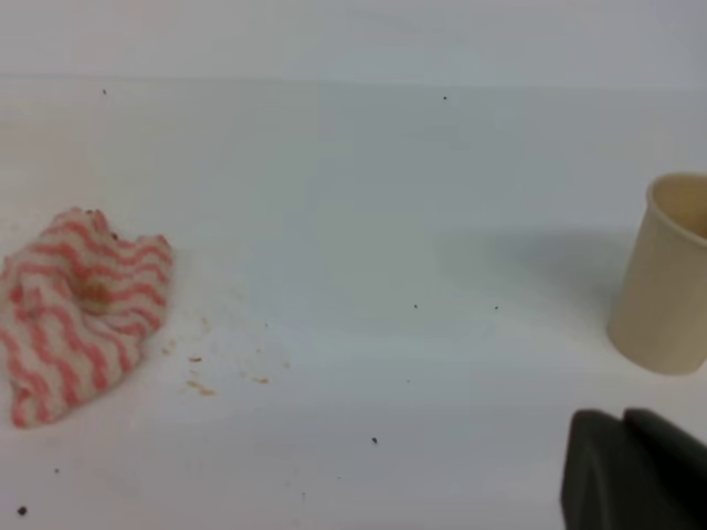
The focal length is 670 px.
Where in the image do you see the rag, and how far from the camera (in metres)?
(77,315), 0.304 metres

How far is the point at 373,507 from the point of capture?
281mm

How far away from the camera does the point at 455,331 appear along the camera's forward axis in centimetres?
37.0

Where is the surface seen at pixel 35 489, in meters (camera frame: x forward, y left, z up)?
(0.266, 0.120, -0.080)

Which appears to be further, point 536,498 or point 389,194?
point 389,194

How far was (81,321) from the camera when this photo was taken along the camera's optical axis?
0.302 metres

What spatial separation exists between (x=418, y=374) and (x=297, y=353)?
62 millimetres

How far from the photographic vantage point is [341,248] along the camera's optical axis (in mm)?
411

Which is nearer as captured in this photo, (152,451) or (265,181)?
(152,451)

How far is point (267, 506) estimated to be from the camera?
274 mm

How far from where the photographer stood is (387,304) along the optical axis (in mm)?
379

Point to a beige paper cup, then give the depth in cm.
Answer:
(668,277), 33.5 cm

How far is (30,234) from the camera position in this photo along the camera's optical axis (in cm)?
38.0

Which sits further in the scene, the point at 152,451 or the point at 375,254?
the point at 375,254

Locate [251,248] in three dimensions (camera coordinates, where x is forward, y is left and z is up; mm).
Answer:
(398, 53, 21)

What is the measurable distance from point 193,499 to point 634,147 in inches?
18.86

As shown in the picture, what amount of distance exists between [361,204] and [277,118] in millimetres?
122

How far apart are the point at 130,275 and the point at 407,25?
1.117ft

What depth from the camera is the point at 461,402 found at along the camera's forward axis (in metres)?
0.332
